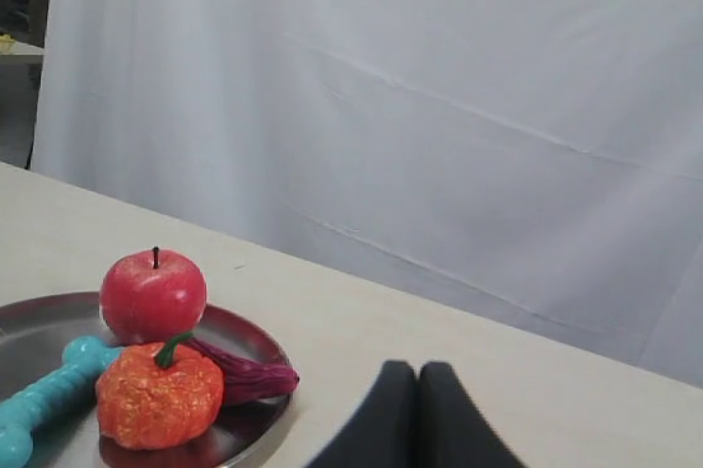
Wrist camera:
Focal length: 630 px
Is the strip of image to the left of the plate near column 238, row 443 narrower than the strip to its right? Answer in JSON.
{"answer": "yes"}
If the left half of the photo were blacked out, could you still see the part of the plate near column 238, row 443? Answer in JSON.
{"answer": "no"}
